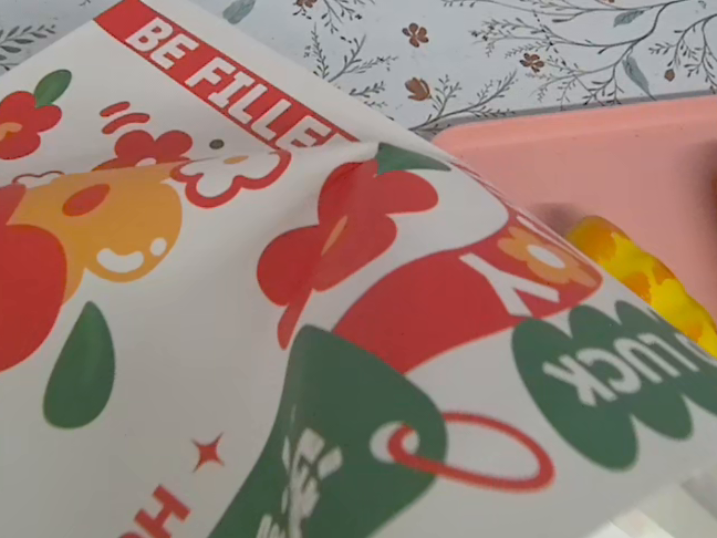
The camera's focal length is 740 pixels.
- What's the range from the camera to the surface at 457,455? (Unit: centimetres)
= 9.7
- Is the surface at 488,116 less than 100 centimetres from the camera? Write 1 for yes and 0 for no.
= 1
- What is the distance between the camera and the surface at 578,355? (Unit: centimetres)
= 11.2
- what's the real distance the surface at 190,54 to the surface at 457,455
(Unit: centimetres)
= 17.5
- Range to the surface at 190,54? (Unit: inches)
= 9.2
